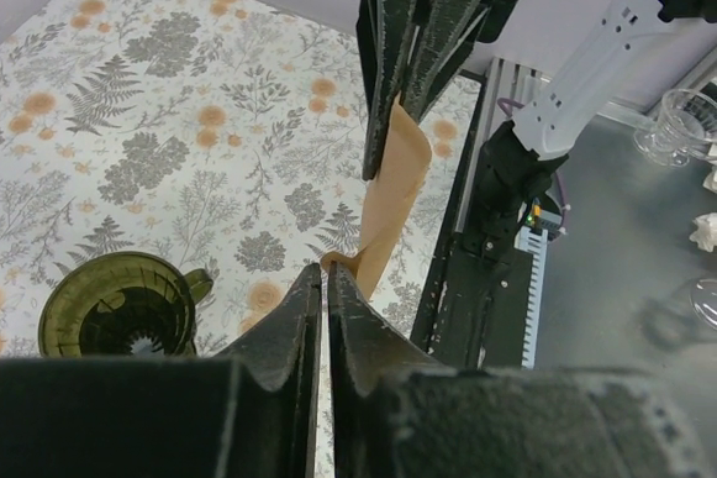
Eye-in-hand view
lateral correction for the filter at (390, 198)	right
range to the filter at (390, 198) (meters)	0.164
